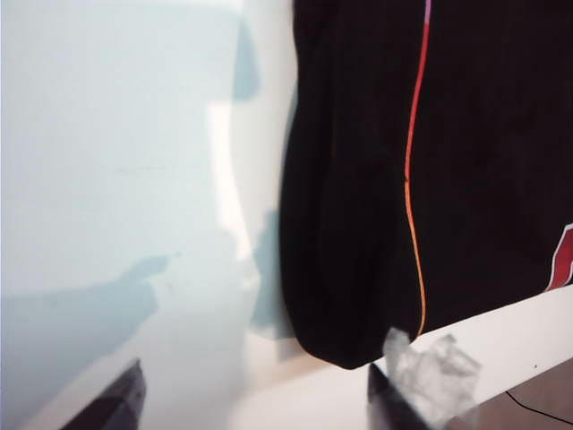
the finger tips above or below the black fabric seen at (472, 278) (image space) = below
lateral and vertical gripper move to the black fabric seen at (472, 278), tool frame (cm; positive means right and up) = [10.7, -6.1]
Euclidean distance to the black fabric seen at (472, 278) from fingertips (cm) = 17.1
